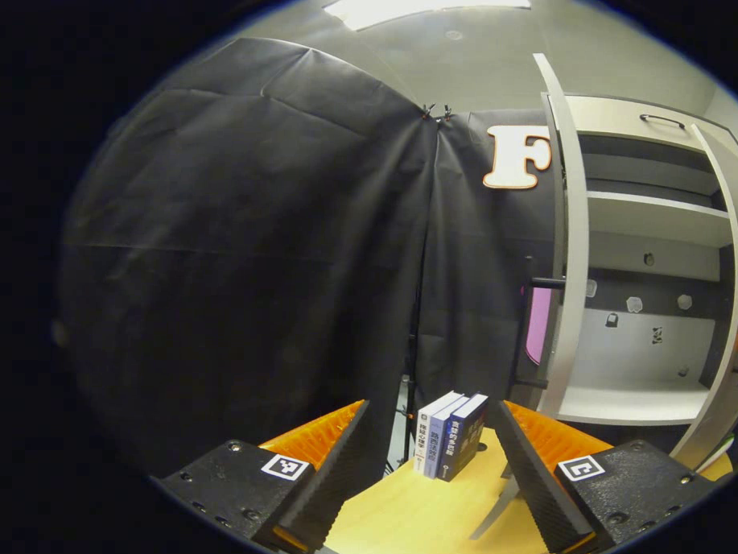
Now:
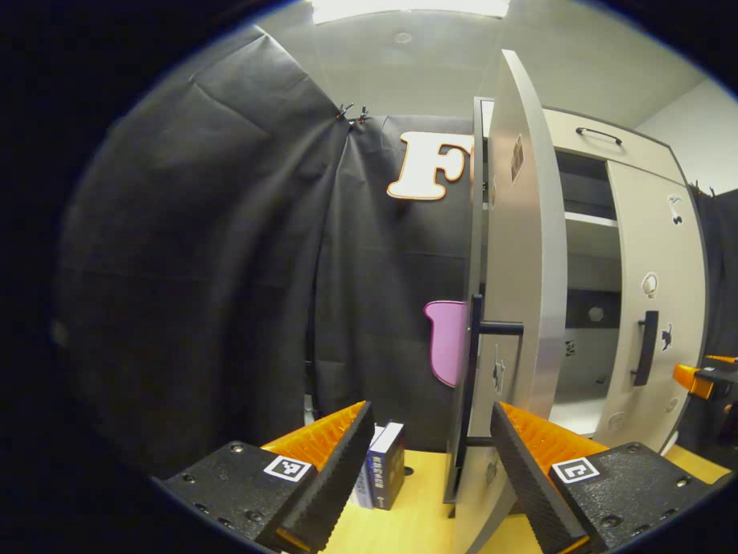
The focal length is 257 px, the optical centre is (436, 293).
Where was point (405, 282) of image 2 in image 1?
[503, 264]
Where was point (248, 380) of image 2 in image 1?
[354, 346]
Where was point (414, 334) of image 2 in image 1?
[511, 313]
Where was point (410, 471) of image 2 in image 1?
[483, 447]
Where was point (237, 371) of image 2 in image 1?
[345, 337]
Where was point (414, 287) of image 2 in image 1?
[511, 268]
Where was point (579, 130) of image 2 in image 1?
[642, 116]
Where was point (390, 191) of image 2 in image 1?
[486, 181]
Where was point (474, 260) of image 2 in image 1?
[556, 241]
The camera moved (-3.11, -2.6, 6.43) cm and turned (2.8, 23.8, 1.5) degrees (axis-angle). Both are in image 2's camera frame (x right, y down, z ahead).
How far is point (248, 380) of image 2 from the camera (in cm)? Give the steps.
Same point in image 1: (354, 346)
Lens distortion: too large to triangulate
Depth ≈ 44.5 cm
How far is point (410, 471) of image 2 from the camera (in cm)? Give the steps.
Same point in image 1: (483, 447)
Lens distortion: too large to triangulate
Depth ≈ 65.2 cm
